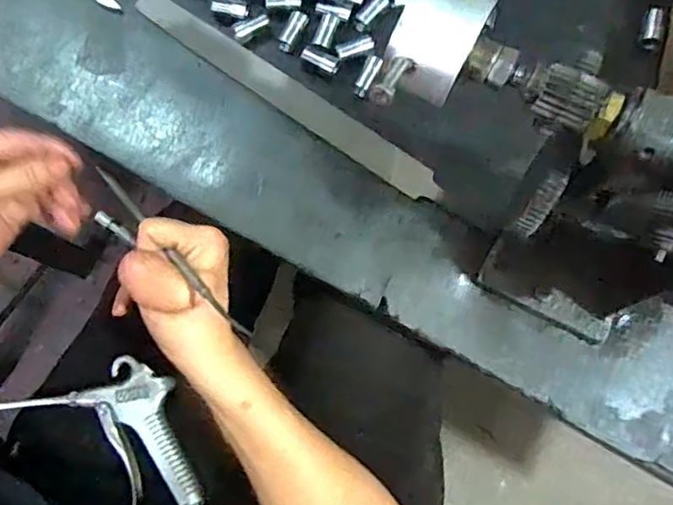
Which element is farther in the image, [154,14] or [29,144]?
[154,14]

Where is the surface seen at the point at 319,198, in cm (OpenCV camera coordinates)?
(-1.3, -3.8, 39.8)

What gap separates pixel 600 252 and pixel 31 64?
1.331ft

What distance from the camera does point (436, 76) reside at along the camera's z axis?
0.23 m

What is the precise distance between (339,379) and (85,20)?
0.32 meters

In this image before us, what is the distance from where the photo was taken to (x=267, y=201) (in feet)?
1.30

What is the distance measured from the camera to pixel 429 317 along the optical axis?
0.38 metres

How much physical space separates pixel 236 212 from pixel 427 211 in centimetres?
12.7

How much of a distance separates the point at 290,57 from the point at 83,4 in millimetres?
163

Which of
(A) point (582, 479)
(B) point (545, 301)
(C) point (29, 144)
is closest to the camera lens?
(C) point (29, 144)

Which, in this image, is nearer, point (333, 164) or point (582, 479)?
point (333, 164)

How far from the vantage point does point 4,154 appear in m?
0.34

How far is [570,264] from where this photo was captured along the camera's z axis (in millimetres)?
381

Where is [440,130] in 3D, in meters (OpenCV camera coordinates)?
(0.070, -0.086, 0.410)

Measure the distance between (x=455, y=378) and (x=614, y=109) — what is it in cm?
75.2

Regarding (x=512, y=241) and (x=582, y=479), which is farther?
(x=582, y=479)

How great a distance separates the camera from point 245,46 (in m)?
0.41

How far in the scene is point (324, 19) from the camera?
1.336 ft

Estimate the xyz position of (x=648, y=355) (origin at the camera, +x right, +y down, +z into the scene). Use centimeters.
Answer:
(18.8, 6.1, 38.7)

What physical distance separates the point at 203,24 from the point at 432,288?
0.811 feet

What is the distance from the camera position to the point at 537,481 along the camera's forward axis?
0.95 metres

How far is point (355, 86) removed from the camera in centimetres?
40.4

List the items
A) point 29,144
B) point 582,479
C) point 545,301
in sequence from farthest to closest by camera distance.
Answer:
point 582,479
point 545,301
point 29,144
